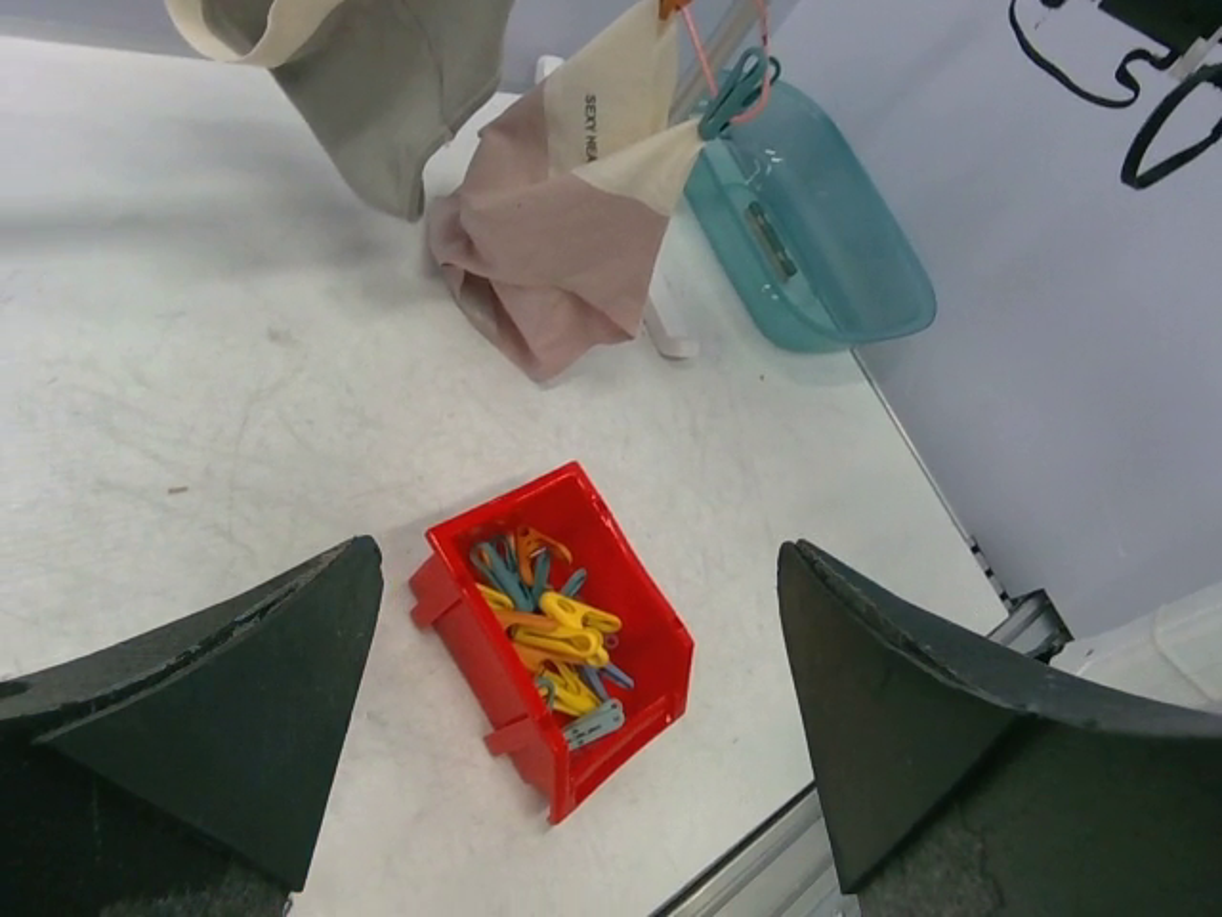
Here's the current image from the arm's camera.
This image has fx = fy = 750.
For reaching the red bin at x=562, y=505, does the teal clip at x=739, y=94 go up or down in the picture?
Down
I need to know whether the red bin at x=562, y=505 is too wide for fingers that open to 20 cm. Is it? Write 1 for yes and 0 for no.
0
